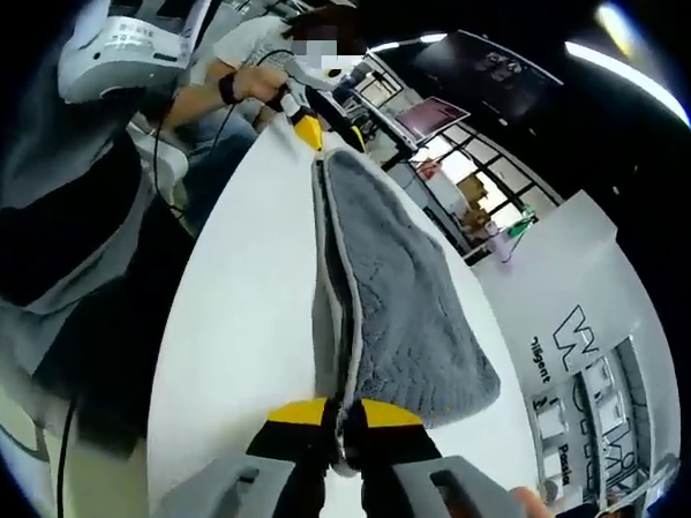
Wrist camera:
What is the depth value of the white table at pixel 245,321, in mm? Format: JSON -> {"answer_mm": 113}
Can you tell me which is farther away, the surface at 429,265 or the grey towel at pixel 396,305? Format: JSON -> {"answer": "surface at 429,265"}
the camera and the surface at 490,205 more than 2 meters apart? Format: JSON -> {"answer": true}
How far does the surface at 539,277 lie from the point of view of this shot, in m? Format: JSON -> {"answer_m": 2.208}
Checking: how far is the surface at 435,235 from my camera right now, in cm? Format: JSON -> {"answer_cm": 75.5}
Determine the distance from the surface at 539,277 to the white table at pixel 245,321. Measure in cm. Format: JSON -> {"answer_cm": 314.8}
